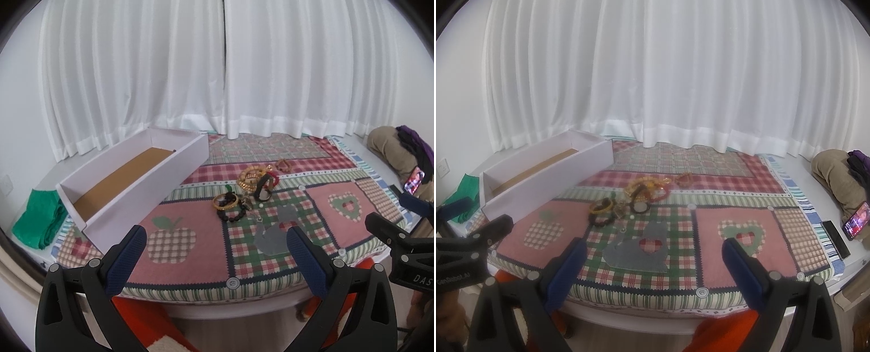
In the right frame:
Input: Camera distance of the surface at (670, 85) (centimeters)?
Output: 68.3
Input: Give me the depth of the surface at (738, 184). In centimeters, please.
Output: 52.6
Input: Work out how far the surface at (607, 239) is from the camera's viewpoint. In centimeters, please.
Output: 35.3
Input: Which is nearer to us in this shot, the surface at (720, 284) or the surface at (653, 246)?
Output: surface at (720, 284)
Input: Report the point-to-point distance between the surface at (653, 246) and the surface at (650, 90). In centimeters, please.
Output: 58.5
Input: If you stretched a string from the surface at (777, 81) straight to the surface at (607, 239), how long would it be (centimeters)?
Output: 91.1
